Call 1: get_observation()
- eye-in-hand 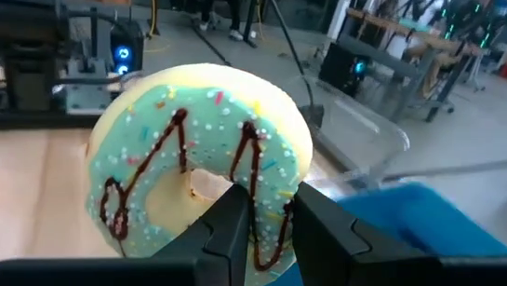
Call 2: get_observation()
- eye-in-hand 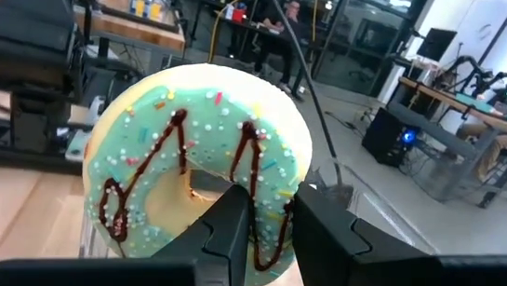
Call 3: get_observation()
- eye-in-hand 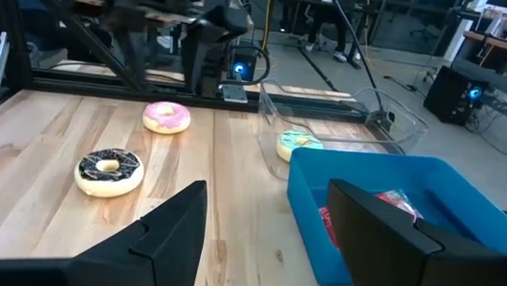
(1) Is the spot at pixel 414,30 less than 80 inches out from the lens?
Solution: nope
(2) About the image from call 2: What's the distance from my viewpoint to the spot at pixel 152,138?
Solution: approx. 4 inches
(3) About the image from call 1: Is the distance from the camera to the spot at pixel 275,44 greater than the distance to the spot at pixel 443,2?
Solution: yep
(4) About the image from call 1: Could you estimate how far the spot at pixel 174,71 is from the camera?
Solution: approx. 4 inches
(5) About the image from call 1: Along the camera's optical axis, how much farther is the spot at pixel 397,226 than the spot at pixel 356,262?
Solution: approx. 11 inches
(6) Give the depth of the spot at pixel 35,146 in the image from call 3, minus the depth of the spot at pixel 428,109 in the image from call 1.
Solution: -113 inches
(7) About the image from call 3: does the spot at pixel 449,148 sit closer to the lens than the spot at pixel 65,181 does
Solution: nope
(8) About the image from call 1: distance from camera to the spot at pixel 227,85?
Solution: approx. 3 inches
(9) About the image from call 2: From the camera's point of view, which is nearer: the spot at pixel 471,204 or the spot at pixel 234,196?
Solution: the spot at pixel 234,196
